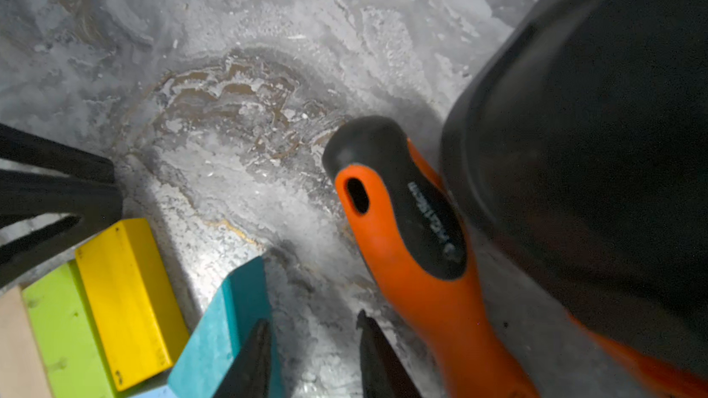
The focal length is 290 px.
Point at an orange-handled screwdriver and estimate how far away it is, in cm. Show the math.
Position in the image: (408, 241)
Opposite edges: (392, 304), (476, 266)
Span in pixels = √((476 − 392)² + (304 − 266)²) = 92 px
Physical span ≈ 2.6 cm
Depth = focal length × physical span ÷ span in pixels = 290 × 2.6 ÷ 92 = 8.2 cm
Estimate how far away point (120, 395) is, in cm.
11.5
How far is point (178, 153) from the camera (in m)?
0.130
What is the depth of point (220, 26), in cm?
13.1
